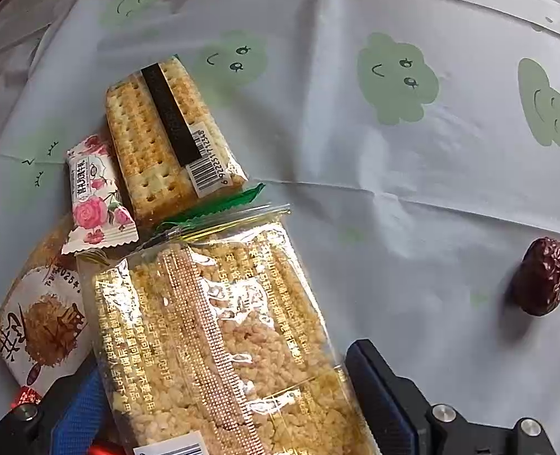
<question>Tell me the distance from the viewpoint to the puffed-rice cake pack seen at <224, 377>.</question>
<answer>8.9 centimeters</answer>
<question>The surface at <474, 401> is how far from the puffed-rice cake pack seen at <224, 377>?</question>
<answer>9.9 centimeters</answer>
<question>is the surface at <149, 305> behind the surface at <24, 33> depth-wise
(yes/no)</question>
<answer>no</answer>
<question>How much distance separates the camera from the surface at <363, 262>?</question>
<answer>13.1 centimeters</answer>
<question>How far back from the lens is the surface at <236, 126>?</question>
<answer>16.0 centimeters</answer>
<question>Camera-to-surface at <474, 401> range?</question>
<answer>10.6 centimeters</answer>
